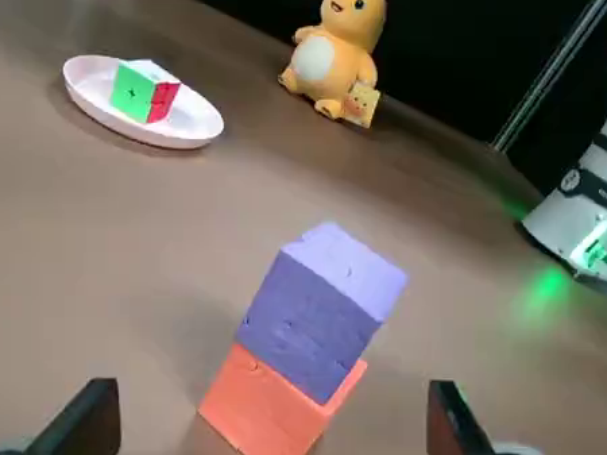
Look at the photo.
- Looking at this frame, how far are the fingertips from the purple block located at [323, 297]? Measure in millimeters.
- 94 millimeters
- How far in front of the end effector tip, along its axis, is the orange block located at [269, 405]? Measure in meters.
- 0.113 meters
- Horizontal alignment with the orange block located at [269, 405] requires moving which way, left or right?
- Left
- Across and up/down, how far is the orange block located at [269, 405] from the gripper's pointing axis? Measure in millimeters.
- 12 millimeters to the left; 64 millimeters down
